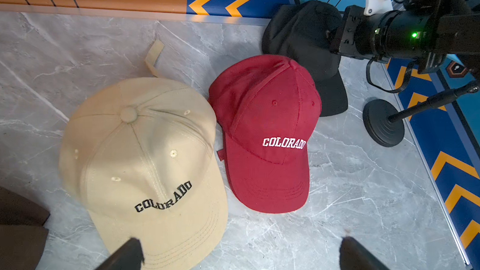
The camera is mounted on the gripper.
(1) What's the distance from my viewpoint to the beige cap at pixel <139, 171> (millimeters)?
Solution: That's 212 mm.
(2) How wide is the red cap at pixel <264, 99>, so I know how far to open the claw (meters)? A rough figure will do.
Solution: Just about 0.16 m.
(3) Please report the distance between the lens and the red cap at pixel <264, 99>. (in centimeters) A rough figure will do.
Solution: 31 cm.
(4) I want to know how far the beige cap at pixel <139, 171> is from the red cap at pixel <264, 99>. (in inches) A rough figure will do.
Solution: 7 in or so.
